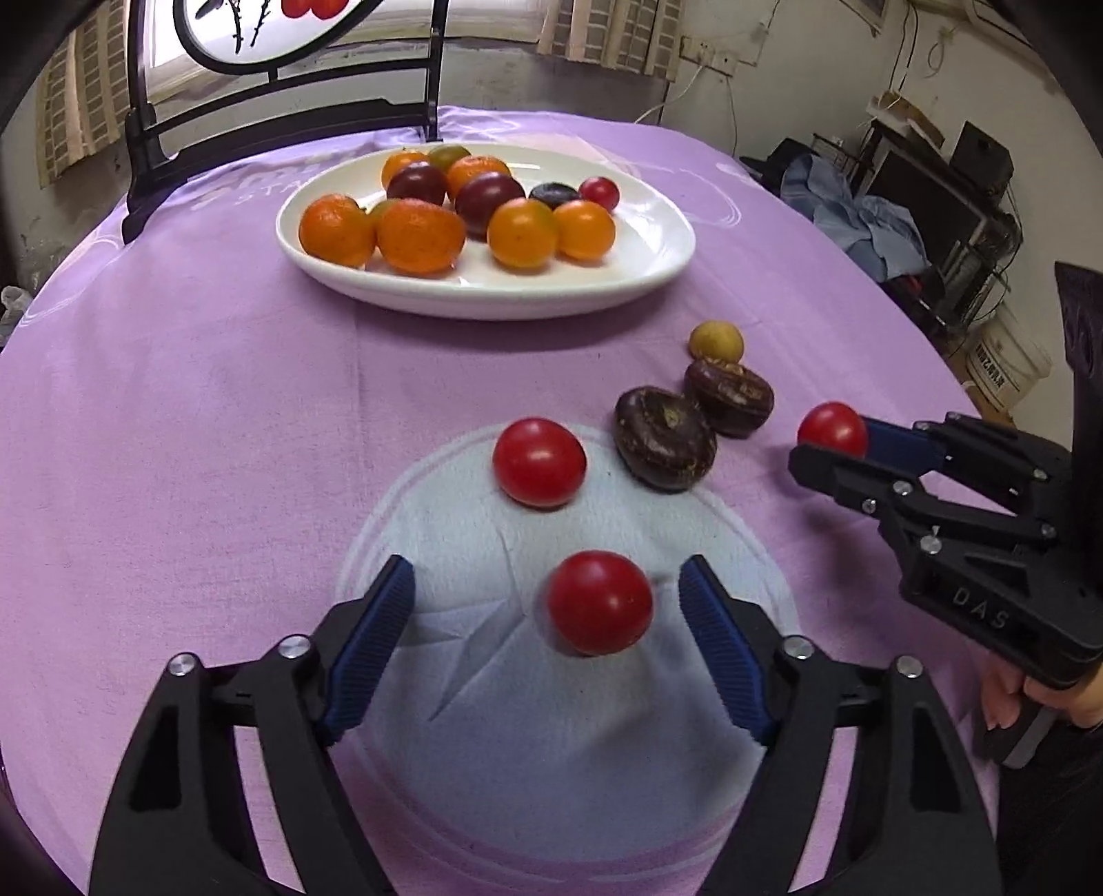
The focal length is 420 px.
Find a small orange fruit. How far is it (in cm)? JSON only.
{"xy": [522, 234], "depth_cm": 19.1}
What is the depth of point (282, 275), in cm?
19.6
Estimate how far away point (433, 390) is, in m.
0.165
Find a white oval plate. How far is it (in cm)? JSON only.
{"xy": [656, 240], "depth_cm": 24.5}
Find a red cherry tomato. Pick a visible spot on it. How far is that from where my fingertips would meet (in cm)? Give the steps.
Where the fingertips would meet: pixel (544, 564), depth: about 13.1 cm
Red cherry tomato: pixel (599, 595), depth: about 10.7 cm
Ahead = object depth - fingertip depth = 10.7 - 13.1 = -2.4 cm
Right of the fingertips: about 1.5 cm
Down from the fingertips: about 0.3 cm
Total distance = sqrt(ahead^2 + right^2 + down^2) = sqrt((-2.4)^2 + 1.5^2 + 0.3^2) = 2.8 cm
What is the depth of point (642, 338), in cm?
20.6
